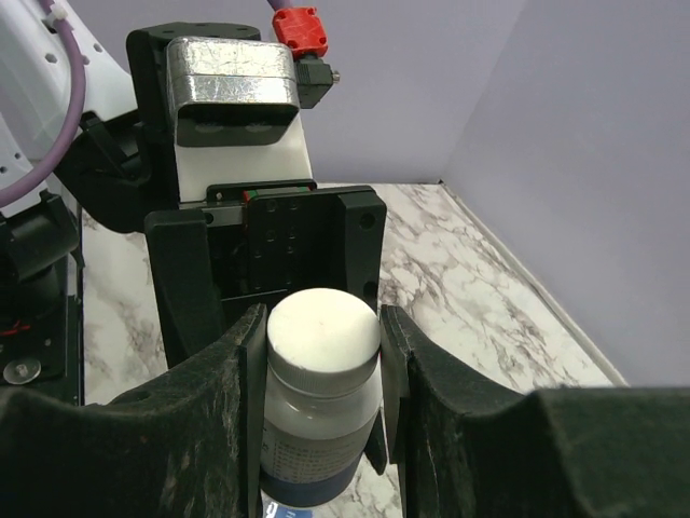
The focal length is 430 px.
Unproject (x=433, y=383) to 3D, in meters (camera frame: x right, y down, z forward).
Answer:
(0.016, 0.023, 0.079)

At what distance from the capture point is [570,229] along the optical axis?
0.74 m

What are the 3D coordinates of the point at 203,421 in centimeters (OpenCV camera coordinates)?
(-2.1, 2.3, 6.1)

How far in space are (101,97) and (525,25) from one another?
79.0cm

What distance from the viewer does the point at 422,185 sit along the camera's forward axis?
0.94 meters

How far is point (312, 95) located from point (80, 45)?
187 mm

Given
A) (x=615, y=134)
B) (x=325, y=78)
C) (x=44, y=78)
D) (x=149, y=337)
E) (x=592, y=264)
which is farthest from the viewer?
(x=592, y=264)

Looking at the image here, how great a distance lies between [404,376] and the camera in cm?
8.5

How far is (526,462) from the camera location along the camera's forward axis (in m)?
0.04

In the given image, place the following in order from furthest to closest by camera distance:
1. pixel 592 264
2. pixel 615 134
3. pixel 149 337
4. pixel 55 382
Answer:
1. pixel 592 264
2. pixel 615 134
3. pixel 149 337
4. pixel 55 382

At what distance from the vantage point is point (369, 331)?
14.4 centimetres

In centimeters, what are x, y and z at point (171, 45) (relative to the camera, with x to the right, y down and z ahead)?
(-5.6, -6.9, 13.4)

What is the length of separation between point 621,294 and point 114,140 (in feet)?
2.39

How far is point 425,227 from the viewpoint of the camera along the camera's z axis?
821mm

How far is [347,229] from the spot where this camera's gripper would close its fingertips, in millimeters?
50

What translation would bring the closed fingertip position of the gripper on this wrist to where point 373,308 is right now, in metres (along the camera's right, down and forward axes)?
(0.019, 0.004, 0.052)

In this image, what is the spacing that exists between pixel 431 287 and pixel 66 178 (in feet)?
1.77

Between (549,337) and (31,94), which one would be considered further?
(549,337)

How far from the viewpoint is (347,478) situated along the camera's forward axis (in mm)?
174

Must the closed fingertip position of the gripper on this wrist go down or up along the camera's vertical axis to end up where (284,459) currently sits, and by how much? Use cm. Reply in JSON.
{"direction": "down", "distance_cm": 5.4}

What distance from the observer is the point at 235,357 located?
0.315ft

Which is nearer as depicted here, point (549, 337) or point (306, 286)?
point (306, 286)

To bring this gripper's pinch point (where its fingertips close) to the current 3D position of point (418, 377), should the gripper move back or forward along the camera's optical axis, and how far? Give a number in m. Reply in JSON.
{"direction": "back", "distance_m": 0.065}

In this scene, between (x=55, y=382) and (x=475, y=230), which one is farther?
(x=475, y=230)

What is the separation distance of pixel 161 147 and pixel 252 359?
8.10 inches

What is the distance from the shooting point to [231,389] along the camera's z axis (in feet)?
0.26

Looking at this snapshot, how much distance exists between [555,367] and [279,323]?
624 millimetres
